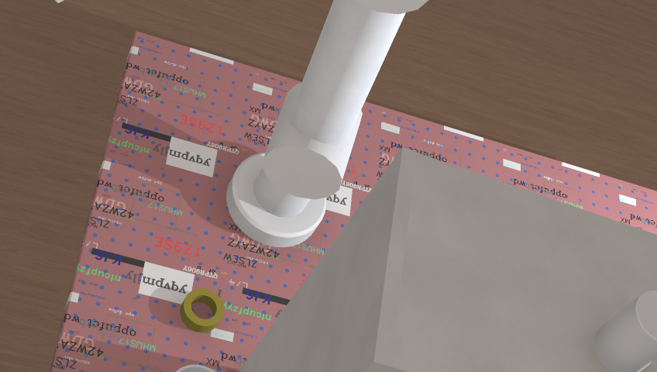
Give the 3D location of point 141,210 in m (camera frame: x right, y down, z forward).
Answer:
(-0.235, 0.031, 1.568)

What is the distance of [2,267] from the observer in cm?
242.3

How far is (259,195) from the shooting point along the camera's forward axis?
1584 mm

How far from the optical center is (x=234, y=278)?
5.132 feet

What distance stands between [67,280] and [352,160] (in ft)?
3.081

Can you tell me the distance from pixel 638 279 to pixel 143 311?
63.1 cm

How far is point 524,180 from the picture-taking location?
1817mm

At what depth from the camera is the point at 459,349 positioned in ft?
3.323

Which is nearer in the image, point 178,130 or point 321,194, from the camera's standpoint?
point 321,194

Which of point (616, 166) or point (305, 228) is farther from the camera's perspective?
point (616, 166)

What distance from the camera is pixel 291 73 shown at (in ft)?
9.609

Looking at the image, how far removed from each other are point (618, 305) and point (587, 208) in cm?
75.3

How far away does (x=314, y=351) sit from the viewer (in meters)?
1.171

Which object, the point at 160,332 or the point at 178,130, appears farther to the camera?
the point at 178,130

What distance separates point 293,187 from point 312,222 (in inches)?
4.31

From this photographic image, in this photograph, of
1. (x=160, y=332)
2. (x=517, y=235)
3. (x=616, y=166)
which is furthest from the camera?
(x=616, y=166)

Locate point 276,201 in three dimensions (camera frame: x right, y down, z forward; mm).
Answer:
(-65, 20, 1568)

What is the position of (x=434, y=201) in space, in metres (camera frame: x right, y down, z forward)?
(0.092, 0.013, 1.083)

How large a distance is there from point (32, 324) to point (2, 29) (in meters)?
0.702

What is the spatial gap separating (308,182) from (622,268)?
47.9cm

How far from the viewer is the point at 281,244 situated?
1.601 metres

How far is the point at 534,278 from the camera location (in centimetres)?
107.7

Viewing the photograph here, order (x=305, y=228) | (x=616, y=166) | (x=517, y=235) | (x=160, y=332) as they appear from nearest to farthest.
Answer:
1. (x=517, y=235)
2. (x=160, y=332)
3. (x=305, y=228)
4. (x=616, y=166)
